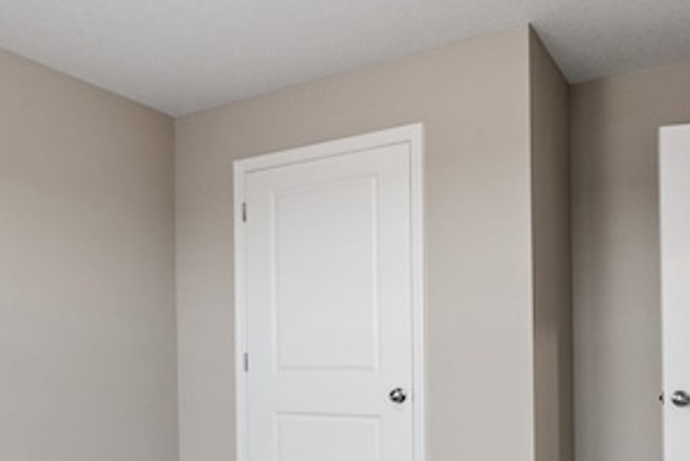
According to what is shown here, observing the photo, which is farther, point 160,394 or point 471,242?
point 160,394

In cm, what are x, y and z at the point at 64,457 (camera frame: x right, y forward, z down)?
(-124, 315, 100)

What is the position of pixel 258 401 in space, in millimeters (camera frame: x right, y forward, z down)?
(-431, 3611, 851)

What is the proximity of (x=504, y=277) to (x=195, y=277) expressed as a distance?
1654 mm

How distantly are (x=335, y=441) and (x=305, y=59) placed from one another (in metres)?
1.71

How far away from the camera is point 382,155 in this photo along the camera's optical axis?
3.38 meters

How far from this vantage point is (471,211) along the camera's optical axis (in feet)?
10.3

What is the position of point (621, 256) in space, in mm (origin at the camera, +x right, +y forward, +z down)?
(1266, 3535, 134)

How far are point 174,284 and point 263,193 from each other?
27.8 inches

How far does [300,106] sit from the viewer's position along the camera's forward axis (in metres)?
3.65

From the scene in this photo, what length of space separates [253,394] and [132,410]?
0.60m

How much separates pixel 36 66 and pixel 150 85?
1.70 feet

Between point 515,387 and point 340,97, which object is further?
point 340,97

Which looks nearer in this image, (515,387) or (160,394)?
(515,387)

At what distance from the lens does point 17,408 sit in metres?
2.98

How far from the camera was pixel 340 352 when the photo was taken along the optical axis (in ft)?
11.2

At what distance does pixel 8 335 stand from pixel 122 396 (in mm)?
702

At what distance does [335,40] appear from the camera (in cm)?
319

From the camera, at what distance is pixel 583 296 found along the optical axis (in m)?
3.58

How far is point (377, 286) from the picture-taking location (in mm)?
3338

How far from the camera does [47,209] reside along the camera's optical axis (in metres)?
3.25
